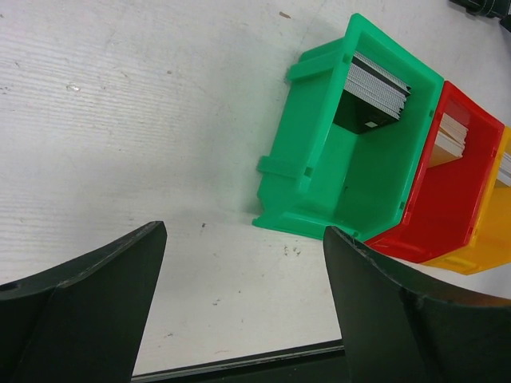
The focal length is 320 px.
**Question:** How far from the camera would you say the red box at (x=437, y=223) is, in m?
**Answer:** 0.372 m

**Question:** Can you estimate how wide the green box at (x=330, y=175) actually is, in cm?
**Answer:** 13.1 cm

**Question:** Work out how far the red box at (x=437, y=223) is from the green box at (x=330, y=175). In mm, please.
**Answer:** 149 mm

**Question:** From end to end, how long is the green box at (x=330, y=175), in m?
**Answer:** 0.185 m

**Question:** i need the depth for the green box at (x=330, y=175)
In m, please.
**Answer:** 0.342 m

